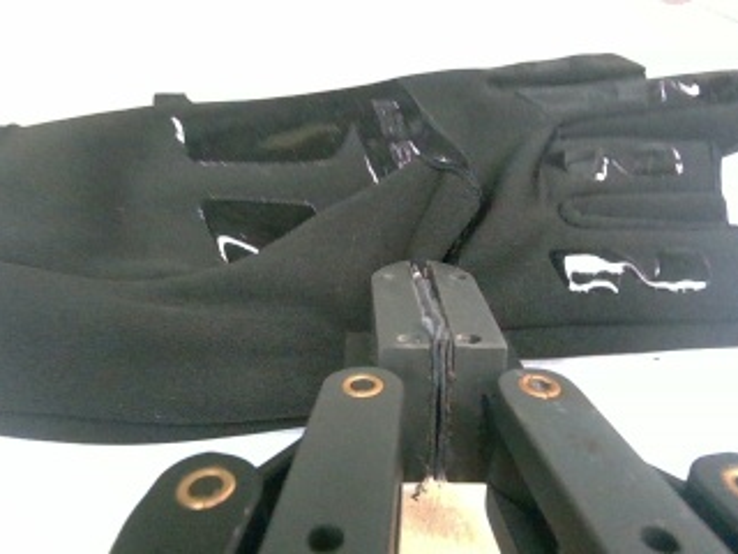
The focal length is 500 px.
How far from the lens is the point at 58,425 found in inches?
3.73

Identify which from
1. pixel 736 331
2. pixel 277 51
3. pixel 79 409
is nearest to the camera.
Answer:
pixel 79 409

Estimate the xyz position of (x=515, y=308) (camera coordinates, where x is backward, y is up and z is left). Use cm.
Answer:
(-11.2, -0.7, -3.3)

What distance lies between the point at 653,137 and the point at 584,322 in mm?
62

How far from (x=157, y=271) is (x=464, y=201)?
0.072 meters

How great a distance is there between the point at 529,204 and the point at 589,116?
36mm

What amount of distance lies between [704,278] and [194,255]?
0.118 meters

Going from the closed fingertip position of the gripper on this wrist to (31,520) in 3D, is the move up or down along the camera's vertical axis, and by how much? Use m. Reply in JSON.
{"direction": "down", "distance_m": 0.045}

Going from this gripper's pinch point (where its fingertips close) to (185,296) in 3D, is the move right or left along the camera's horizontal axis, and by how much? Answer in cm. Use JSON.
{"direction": "left", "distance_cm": 4.8}

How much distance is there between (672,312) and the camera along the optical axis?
0.368 ft

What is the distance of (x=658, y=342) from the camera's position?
115 mm

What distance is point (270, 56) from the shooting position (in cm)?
17.2

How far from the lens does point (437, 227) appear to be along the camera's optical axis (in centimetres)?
12.1

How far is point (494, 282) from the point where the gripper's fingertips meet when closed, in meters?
0.019

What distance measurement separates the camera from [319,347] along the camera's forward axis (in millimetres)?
106

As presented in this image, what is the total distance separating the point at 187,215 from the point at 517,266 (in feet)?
0.259

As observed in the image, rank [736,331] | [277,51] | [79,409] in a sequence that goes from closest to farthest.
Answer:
[79,409] → [736,331] → [277,51]

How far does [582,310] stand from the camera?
112mm

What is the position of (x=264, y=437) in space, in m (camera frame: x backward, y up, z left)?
(-0.099, -0.032, 0.021)

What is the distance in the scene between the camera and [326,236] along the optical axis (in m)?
0.112

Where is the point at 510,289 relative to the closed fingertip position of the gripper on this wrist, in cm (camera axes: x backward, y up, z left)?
(0.0, 0.4, -2.2)

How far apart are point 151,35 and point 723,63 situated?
20.8 cm

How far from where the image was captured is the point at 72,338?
0.318 feet

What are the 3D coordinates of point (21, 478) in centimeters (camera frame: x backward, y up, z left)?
(-10.9, -4.4, 7.5)

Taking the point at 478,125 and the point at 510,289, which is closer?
the point at 510,289

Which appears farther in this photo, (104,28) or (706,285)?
(104,28)

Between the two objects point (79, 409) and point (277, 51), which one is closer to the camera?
point (79, 409)
